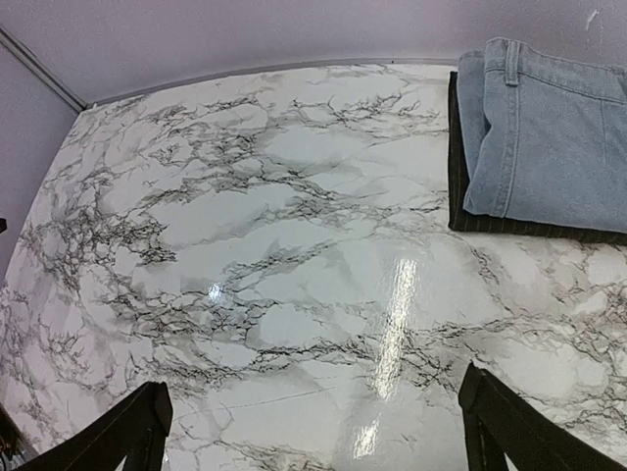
Distance from point column 311, row 447 to point column 521, row 248? (in centimetres) Round it.

27

Is distance camera to point column 356, row 394 smaller than 10 centimeters? (yes/no)

No

depth of point column 521, row 248
(in centimetres) Round it.

27

I'm wondering how far point column 377, row 342 is from point column 206, row 119. (in centimetres) Round it.

41

Distance between point column 356, row 394 and point column 377, row 285 please
(in centimetres) Round it.

10

farther from camera: point column 206, row 119 or point column 311, row 447?

point column 206, row 119

